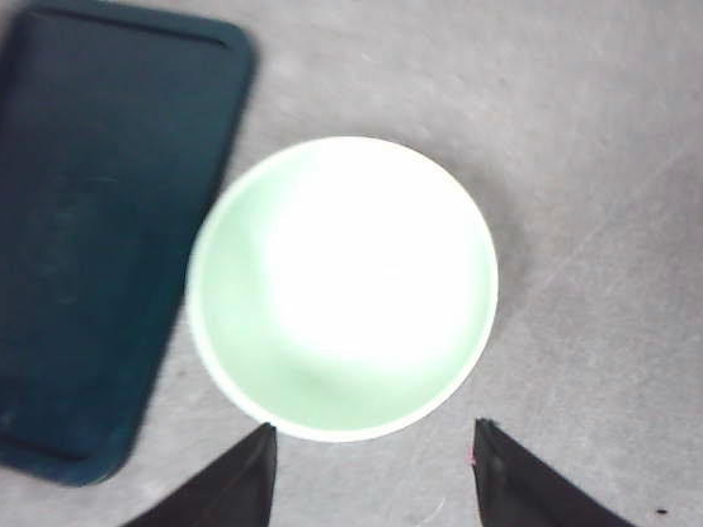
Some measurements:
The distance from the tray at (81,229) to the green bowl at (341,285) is 15 centimetres.
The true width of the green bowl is 14 centimetres.
